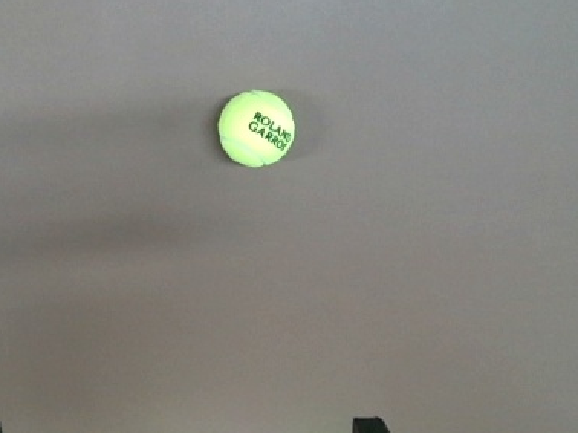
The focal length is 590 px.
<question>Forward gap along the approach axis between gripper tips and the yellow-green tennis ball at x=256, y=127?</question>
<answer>36.3cm</answer>
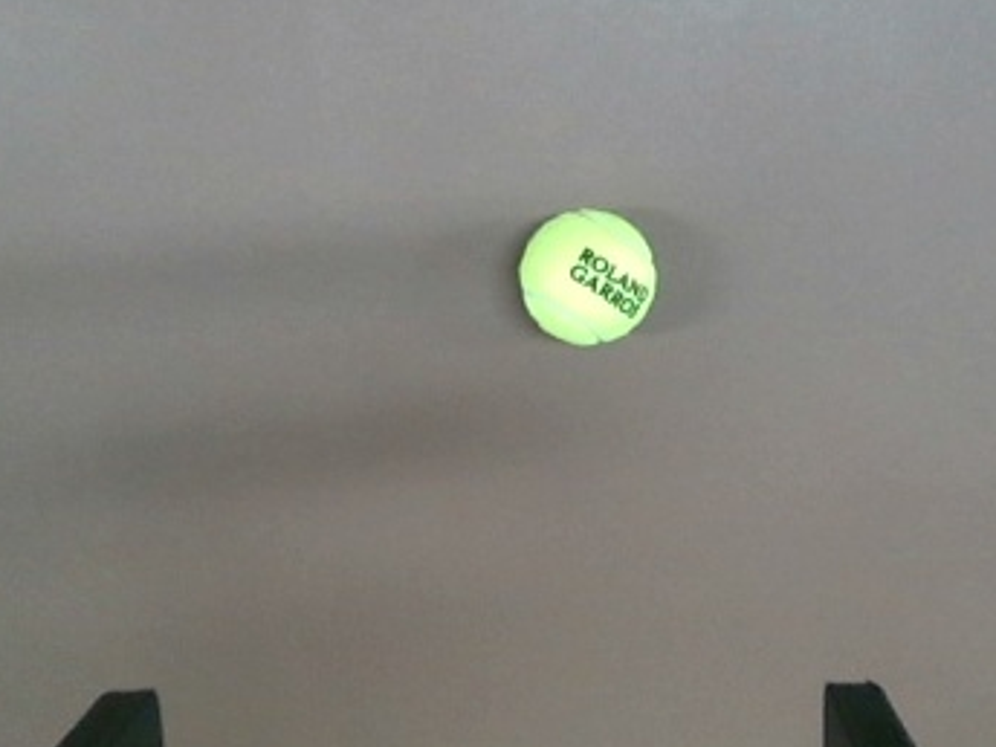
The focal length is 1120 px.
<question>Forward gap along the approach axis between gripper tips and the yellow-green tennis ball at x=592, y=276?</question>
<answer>38.9cm</answer>
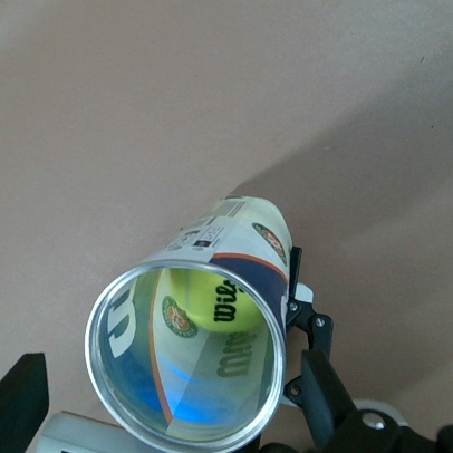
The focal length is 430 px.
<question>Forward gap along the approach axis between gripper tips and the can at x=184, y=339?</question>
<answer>4.5cm</answer>
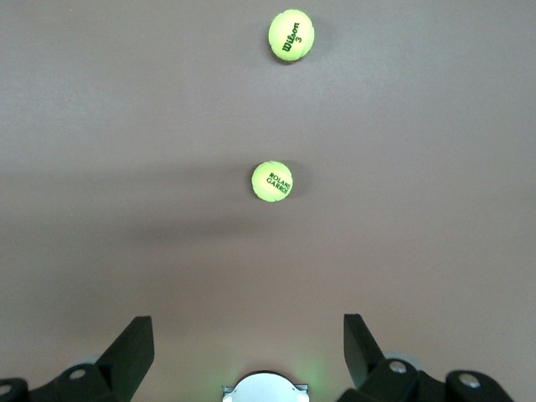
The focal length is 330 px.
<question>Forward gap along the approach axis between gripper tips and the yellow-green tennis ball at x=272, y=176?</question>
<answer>37.1cm</answer>
